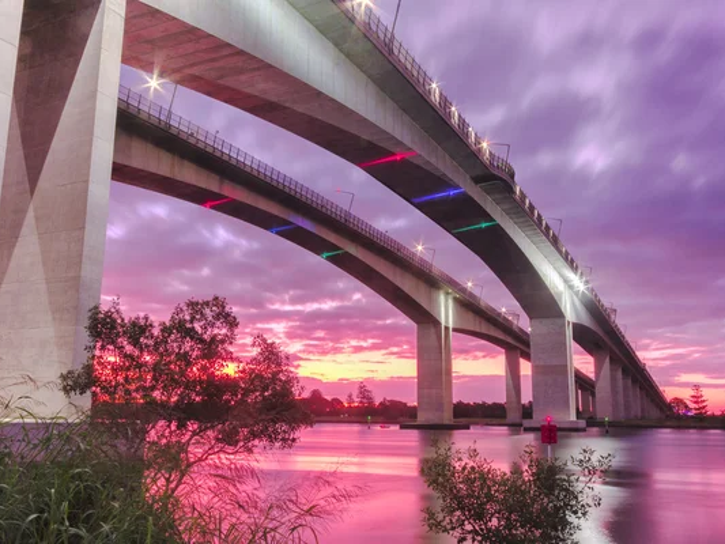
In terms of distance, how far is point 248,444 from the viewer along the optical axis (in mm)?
11232

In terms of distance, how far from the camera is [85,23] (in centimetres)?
1616

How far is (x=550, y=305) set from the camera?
58.0 metres

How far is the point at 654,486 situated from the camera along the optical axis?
1763 cm

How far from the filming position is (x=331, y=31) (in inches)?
990

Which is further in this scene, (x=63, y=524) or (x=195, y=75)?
(x=195, y=75)

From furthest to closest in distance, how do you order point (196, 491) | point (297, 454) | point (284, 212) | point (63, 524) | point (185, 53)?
point (284, 212) > point (297, 454) > point (185, 53) > point (196, 491) > point (63, 524)

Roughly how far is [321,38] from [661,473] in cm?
1815

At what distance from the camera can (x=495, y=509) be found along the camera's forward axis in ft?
28.4

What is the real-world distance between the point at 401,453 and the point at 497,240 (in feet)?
66.2

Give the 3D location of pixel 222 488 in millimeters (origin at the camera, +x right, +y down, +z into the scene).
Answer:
(-1349, 2090, 6828)

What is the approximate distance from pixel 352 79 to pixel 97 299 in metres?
15.1

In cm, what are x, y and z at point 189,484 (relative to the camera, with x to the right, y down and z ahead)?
(-161, 198, 660)

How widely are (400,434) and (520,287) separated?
14936 millimetres

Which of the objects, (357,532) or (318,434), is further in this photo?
(318,434)

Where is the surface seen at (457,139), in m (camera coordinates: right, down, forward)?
(4.64, -6.46, 34.52)

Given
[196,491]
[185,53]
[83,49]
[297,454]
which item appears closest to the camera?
[196,491]

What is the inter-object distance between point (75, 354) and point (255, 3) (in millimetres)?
12041

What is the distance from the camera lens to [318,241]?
53.9m

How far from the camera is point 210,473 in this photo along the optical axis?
7.02 m

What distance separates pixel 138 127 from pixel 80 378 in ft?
72.6

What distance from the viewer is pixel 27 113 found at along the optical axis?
16.9 meters
